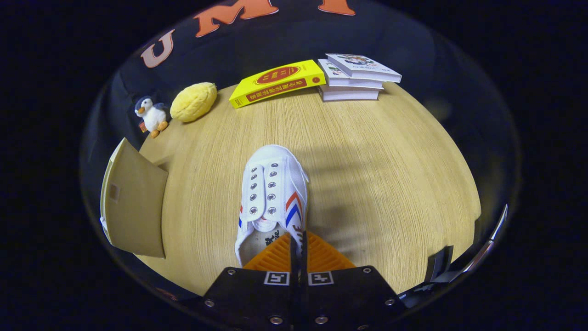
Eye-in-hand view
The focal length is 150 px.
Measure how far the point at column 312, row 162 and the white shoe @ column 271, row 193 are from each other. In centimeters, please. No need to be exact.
11cm
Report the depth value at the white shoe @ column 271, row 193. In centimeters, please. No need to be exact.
15cm
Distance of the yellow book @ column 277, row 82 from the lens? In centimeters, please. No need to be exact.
30cm
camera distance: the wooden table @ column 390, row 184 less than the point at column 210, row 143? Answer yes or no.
Yes
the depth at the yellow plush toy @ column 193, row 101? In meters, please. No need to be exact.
0.31m
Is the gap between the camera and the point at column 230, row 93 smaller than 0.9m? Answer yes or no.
Yes
